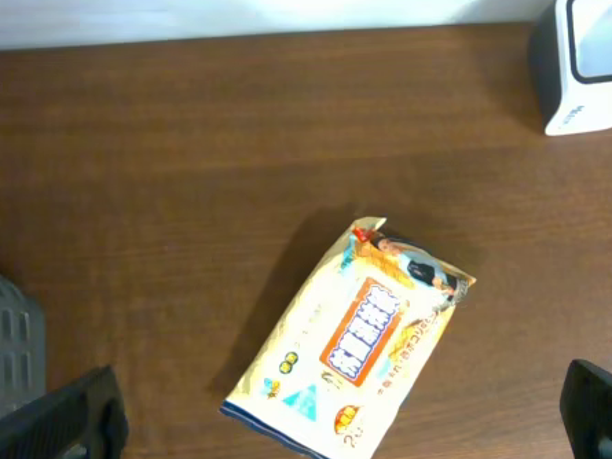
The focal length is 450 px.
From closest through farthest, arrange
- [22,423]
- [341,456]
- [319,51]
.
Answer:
[22,423] → [341,456] → [319,51]

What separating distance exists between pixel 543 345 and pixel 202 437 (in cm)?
31.8

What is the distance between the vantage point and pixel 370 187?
1.446 ft

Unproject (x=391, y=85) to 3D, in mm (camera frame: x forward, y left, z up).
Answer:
(465, -91, 152)

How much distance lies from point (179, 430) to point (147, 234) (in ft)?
0.593

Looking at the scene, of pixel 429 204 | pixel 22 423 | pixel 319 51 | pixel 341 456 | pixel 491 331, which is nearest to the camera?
pixel 22 423

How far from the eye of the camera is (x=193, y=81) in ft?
1.566

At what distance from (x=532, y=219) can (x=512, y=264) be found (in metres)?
0.052

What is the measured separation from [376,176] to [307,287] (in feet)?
0.442

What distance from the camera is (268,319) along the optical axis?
0.416 m

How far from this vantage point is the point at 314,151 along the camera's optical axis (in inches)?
17.82

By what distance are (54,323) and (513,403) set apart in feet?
1.389

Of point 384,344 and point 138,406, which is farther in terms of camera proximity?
point 138,406

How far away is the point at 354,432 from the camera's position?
362 mm

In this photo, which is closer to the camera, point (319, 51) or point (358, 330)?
point (358, 330)

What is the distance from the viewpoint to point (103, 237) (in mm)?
443

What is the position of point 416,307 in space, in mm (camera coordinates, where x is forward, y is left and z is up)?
(360, -91, -64)

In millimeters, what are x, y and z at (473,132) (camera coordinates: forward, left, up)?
(448, -174, 101)

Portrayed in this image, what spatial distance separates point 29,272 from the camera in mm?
439

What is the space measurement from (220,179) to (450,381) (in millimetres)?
290

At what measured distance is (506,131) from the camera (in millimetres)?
447

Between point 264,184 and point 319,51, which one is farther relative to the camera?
point 319,51

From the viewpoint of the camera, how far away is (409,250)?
37.4cm
